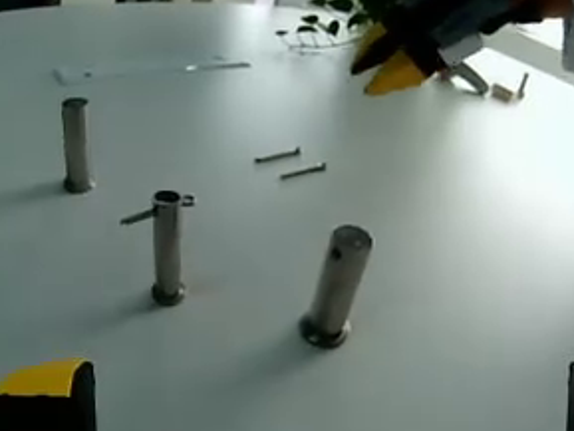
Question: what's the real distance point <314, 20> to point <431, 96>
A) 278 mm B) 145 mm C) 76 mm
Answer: A)

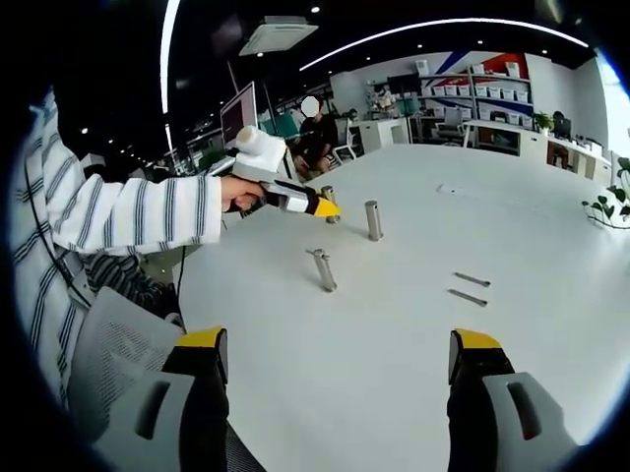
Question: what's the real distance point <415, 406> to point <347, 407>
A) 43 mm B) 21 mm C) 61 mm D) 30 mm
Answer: C)

